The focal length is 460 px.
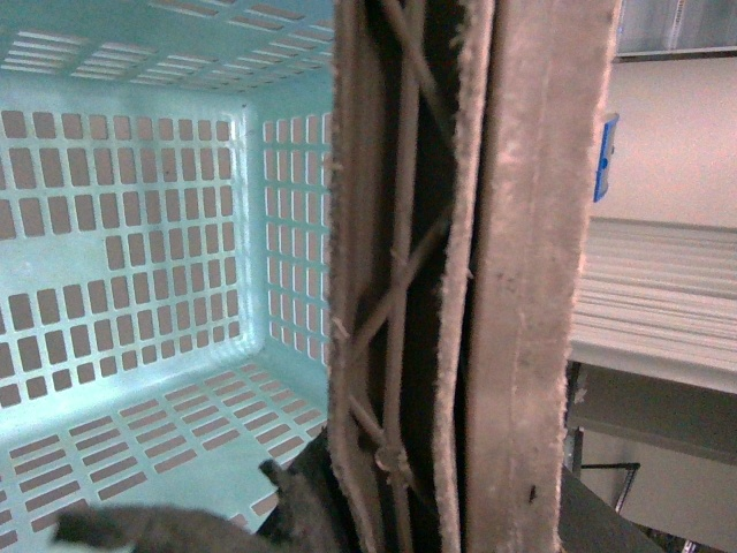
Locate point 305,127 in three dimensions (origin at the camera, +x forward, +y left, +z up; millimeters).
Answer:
(297, 41, 101)

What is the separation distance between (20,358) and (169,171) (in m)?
0.147

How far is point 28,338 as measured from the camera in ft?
0.906

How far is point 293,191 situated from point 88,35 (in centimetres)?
14.9

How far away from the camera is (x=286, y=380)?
357 mm

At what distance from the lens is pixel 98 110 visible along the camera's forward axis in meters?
0.269

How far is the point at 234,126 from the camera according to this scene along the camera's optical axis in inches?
12.91

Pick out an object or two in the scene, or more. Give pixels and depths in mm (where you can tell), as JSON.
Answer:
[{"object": "basket", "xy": [137, 264], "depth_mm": 310}, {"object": "worn brown strip", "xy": [517, 288]}]

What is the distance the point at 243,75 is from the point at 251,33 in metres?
0.068

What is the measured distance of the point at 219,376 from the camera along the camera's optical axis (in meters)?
0.357

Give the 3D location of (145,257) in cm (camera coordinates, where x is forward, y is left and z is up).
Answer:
(31.2, 15.2, 1.7)

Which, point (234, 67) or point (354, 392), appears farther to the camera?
point (234, 67)

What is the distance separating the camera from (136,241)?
12.02 inches

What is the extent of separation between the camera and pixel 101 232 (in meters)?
0.290

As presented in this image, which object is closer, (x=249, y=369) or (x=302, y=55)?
(x=302, y=55)

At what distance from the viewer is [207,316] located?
0.357m

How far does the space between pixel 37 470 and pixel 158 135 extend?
213 millimetres
